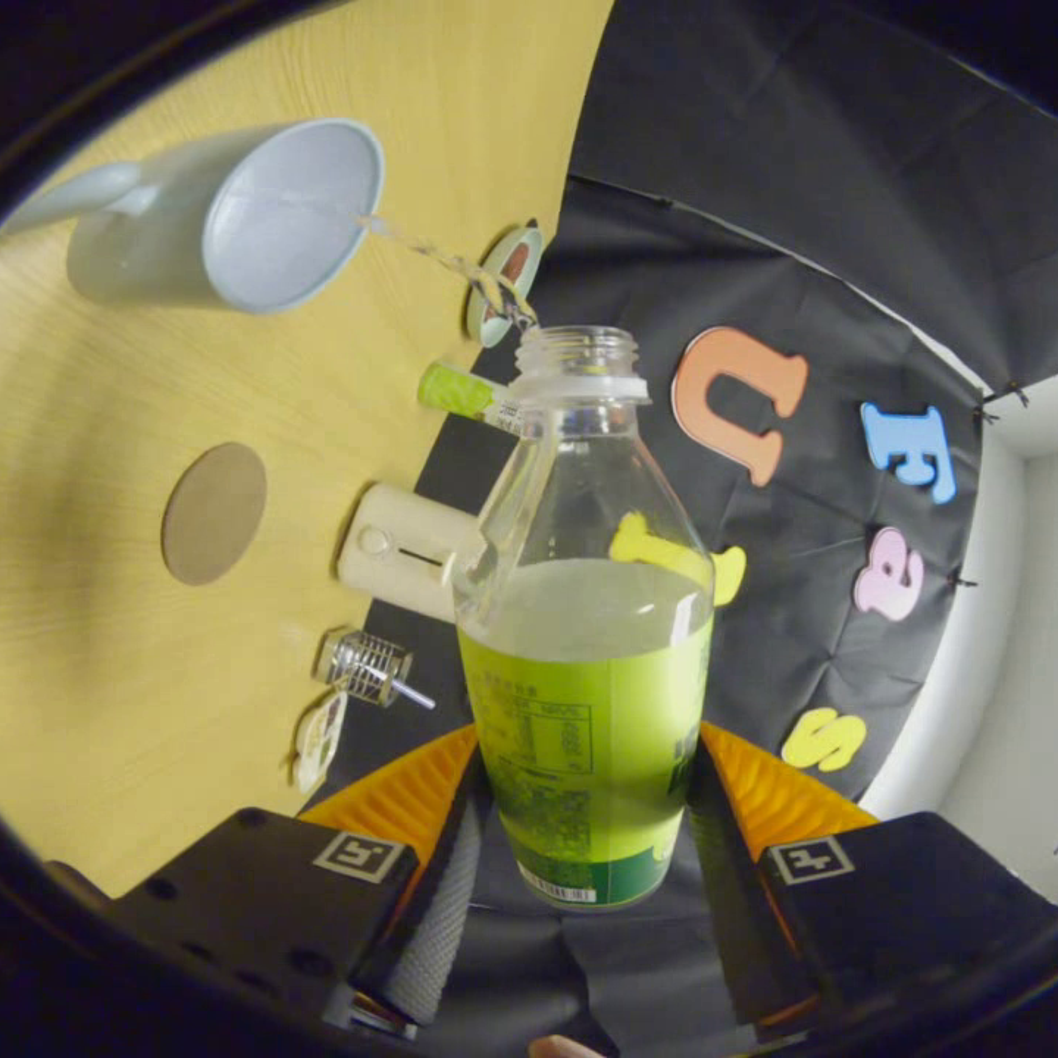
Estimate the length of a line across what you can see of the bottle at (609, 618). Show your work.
Physical size ≈ 5.4 cm
Endpoints: (456, 618), (711, 618)
Size in pixels = 711 - 456 = 255 px
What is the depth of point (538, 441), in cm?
10.0
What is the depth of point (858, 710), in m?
1.006
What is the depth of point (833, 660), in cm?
97.3
